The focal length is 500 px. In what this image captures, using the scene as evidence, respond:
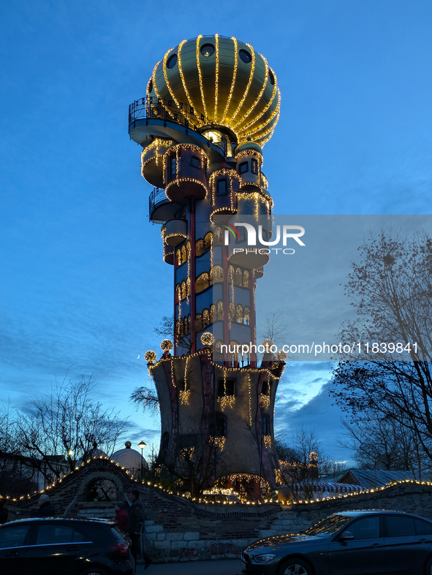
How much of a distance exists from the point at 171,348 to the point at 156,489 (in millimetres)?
21196

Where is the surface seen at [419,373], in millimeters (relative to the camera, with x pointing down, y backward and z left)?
(2648, -15398, -6261)

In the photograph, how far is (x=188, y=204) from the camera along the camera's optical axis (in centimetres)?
3988

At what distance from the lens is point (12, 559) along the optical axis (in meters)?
8.27

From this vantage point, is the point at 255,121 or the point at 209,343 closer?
the point at 209,343

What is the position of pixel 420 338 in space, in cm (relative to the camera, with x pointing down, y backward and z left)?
(156, -1528, -624)

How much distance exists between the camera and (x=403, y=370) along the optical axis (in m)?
16.0

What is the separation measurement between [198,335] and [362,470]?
60.4 feet

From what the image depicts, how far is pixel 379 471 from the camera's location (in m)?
39.0

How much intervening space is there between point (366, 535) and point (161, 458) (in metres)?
25.6

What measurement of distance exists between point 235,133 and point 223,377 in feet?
74.9

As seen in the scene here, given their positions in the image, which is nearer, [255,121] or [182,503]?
[182,503]

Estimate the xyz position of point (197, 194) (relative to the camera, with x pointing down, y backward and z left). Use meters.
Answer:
(-7.26, -39.22, 1.43)

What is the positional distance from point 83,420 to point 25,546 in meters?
21.7

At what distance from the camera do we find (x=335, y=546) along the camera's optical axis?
8.97 m

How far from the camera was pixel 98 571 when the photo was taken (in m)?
8.44

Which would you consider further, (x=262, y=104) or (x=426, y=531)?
(x=262, y=104)

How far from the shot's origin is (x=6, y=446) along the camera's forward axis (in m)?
38.2

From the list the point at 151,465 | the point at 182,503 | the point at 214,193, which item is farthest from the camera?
the point at 214,193

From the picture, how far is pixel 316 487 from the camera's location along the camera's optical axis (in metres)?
23.7

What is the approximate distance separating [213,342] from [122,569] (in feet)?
82.4

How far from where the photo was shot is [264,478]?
103 feet

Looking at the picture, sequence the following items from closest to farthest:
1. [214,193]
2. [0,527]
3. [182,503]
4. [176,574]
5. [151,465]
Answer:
1. [0,527]
2. [176,574]
3. [182,503]
4. [151,465]
5. [214,193]
